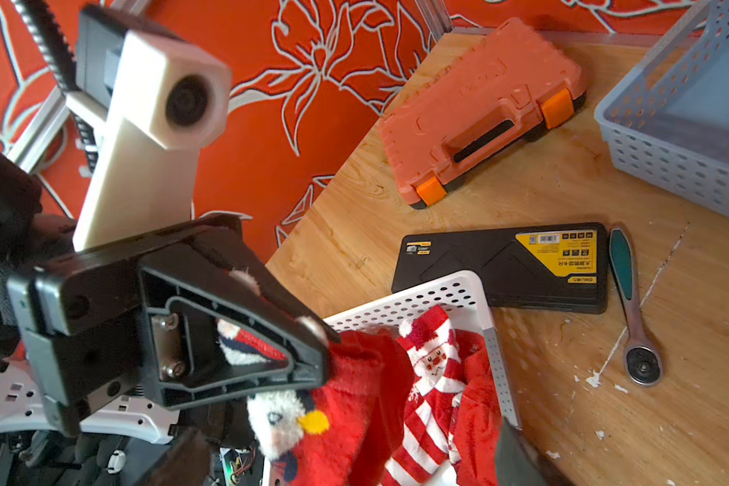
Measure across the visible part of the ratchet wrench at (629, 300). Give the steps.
Real span ≈ 14.7 cm
Edges: (614, 227), (648, 385)
Span in pixels = √((648 - 614)² + (385 - 227)²) = 162 px
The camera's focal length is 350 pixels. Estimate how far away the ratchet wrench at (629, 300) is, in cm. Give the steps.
Distance = focal length · real span / span in pixels = 350 · 14.7 / 162 = 31.8 cm
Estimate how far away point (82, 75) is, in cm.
13.6
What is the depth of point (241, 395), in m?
0.146
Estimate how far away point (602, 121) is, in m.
0.347
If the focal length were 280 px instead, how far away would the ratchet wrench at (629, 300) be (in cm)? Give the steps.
Distance = focal length · real span / span in pixels = 280 · 14.7 / 162 = 25.4 cm
